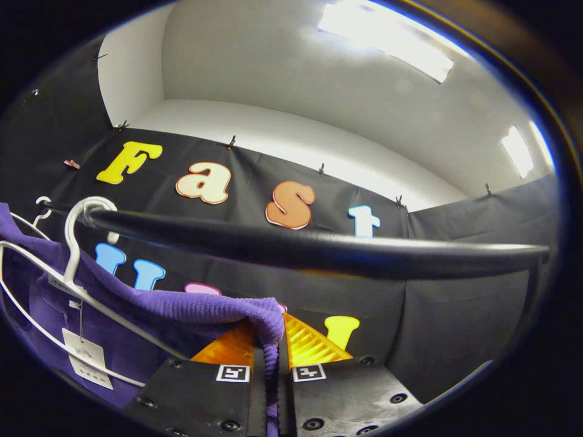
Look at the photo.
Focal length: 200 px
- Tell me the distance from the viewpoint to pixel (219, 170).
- 74.7 centimeters.
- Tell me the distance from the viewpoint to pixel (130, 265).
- 44.6 centimeters.
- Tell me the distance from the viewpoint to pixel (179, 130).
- 123.7 centimeters.
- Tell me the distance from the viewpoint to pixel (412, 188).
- 156.4 centimeters.
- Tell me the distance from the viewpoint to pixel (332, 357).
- 6.8 centimeters.
